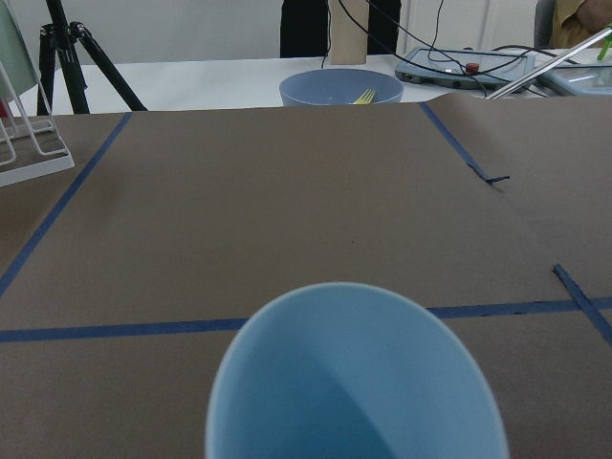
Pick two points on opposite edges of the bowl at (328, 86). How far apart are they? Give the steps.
Actual size ≈ 19.6 cm
Edges: (279, 88), (402, 85)
Apparent size = sqrt((402 - 279)^2 + (88 - 85)^2) = 123 px
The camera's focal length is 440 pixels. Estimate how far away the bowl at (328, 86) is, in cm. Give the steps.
Distance from the camera = focal length * actual size / apparent size = 440 * 19.6 / 123 = 70.1 cm
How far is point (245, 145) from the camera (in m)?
0.506
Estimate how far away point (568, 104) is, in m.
0.600
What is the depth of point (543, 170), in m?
0.447
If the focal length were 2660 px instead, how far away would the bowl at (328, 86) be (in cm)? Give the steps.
Distance from the camera = focal length * actual size / apparent size = 2660 * 19.6 / 123 = 423.9 cm
